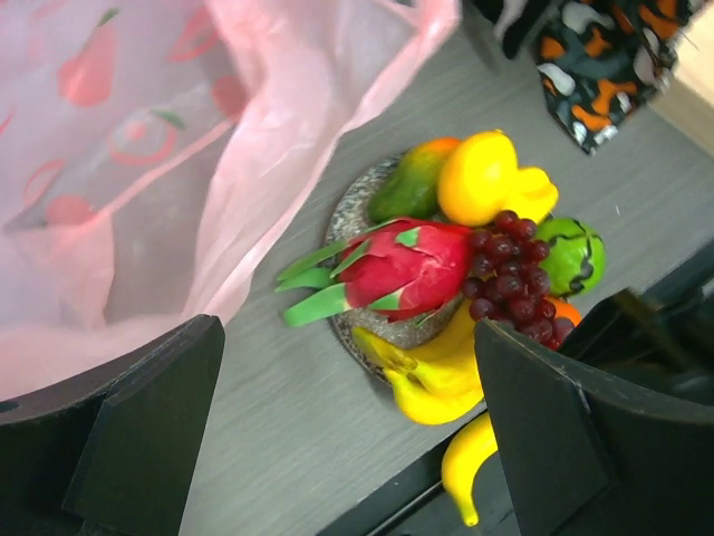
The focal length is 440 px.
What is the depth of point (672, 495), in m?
0.061
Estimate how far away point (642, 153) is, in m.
0.544
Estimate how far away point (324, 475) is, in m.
0.428
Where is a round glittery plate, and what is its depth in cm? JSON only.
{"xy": [350, 222], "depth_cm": 45.1}
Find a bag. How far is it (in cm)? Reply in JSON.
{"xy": [172, 128], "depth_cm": 44.0}
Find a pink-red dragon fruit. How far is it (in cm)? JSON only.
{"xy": [403, 268], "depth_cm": 36.8}
